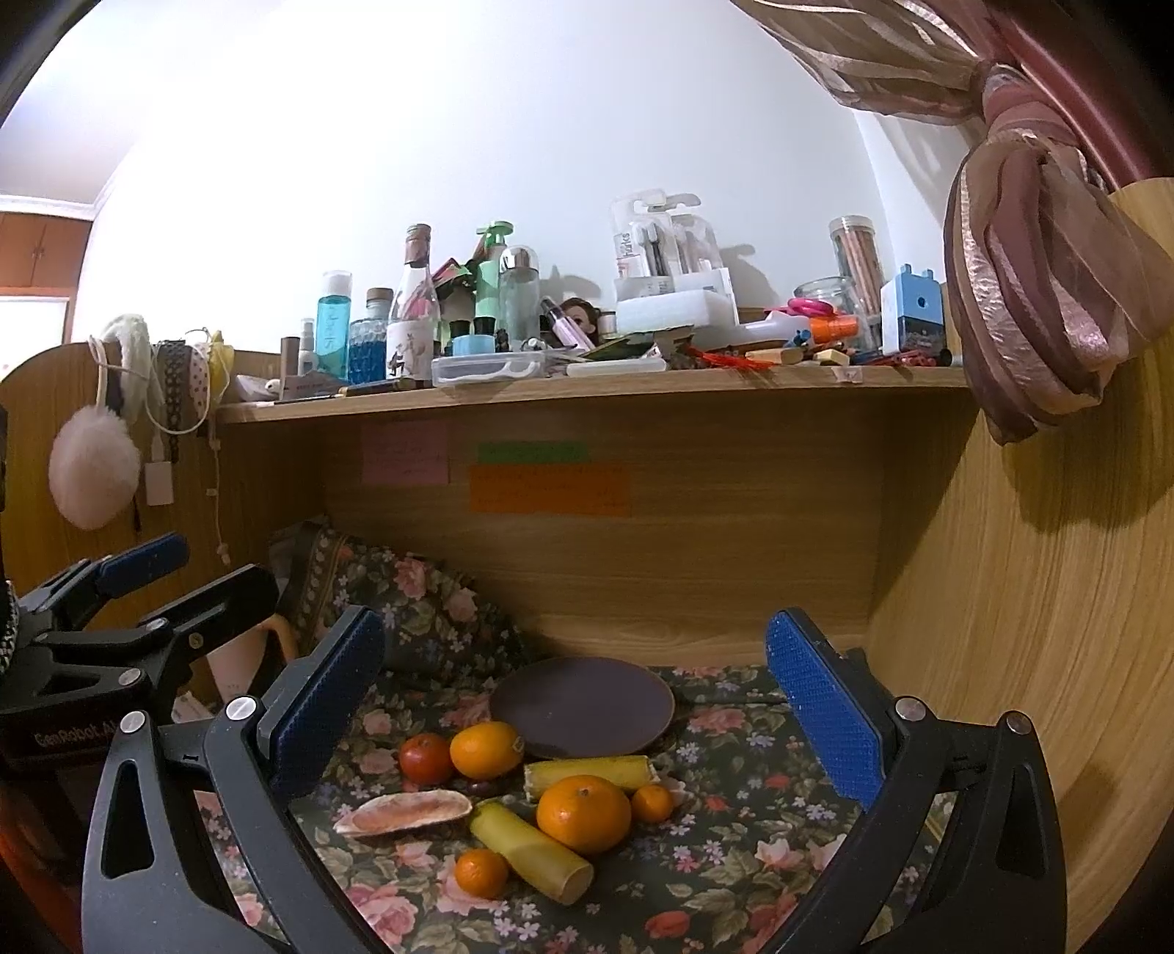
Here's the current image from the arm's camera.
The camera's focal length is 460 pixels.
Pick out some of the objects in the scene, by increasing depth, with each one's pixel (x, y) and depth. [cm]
- orange fruit: [588, 814]; 24.9 cm
- pink oblong slice: [388, 814]; 25.5 cm
- orange fruit: [652, 803]; 28.1 cm
- blue plastic box: [913, 318]; 28.6 cm
- orange fruit: [488, 751]; 31.7 cm
- orange fruit: [424, 758]; 32.0 cm
- glass bottle: [414, 320]; 36.9 cm
- glass bottle: [367, 333]; 39.3 cm
- dark round plate: [569, 707]; 45.2 cm
- glass bottle: [332, 329]; 46.9 cm
- floral pillow: [436, 626]; 48.9 cm

